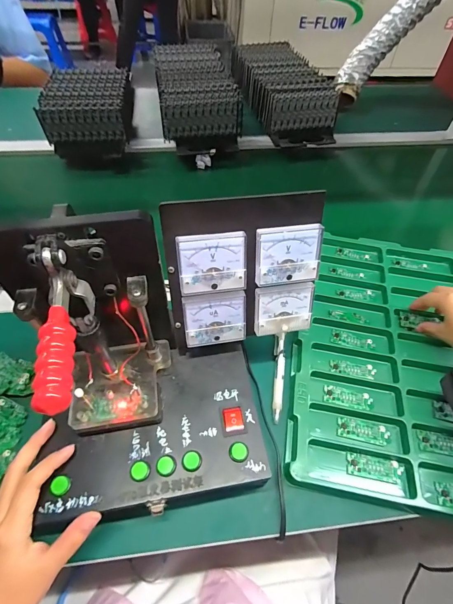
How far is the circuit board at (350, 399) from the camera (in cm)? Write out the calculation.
Endpoints: (322, 393), (373, 404)
Actual size ≈ 6.3 cm
Size in pixels = √((373 − 322)² + (404 − 393)²) = 52 px
Focal length ≈ 330 px
Depth = focal length × actual size / size in pixels = 330 × 6.3 / 52 = 40.0 cm
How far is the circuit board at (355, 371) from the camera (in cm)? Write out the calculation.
Endpoints: (328, 366), (376, 372)
Actual size ≈ 6.3 cm
Size in pixels = √((376 − 328)² + (372 − 366)²) = 48 px
Depth = focal length × actual size / size in pixels = 330 × 6.3 / 48 = 43.3 cm
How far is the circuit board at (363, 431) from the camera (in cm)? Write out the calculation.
Endpoints: (336, 425), (391, 437)
Actual size ≈ 6.4 cm
Size in pixels = √((391 − 336)² + (437 − 425)²) = 56 px
Depth = focal length × actual size / size in pixels = 330 × 6.4 / 56 = 37.7 cm
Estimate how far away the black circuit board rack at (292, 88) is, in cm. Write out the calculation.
Endpoints: (243, 96), (338, 96)
Actual size ≈ 24.3 cm
Size in pixels = 338 − 243 = 95 px
Depth = focal length × actual size / size in pixels = 330 × 24.3 / 95 = 84.4 cm
